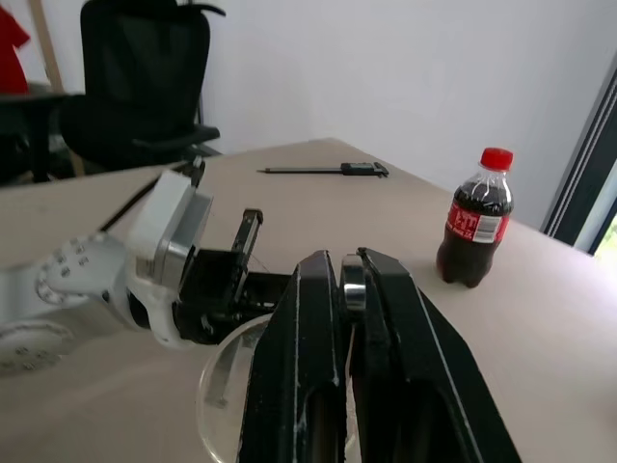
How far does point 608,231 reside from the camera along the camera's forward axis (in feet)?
2.411

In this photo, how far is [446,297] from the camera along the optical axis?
409mm

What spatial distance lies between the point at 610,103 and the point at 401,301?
2.760ft

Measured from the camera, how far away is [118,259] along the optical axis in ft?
0.732

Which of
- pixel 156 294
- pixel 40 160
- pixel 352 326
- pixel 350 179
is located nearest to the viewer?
pixel 352 326

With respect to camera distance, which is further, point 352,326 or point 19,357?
point 19,357

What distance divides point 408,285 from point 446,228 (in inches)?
14.32

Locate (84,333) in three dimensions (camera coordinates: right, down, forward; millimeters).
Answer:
(-133, 62, 226)

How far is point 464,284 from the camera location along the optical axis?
1.380ft

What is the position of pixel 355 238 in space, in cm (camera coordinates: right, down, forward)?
(6.7, 1.0, 49.4)

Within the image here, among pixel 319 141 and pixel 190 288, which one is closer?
pixel 190 288

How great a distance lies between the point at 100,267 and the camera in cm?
21.9

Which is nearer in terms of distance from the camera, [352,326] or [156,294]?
[352,326]

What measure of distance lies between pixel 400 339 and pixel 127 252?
6.80 inches

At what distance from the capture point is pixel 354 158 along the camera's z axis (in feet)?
2.493

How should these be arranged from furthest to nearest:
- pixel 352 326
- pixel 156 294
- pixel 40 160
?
pixel 40 160 > pixel 156 294 > pixel 352 326

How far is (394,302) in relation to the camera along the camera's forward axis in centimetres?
6.9

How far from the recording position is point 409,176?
0.705 m

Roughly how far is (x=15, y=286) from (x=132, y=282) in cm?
7.9

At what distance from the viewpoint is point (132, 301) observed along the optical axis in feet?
0.731

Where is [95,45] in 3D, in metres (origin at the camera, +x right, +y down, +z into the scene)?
(-0.562, -0.500, 1.009)

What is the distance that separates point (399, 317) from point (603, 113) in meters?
0.840
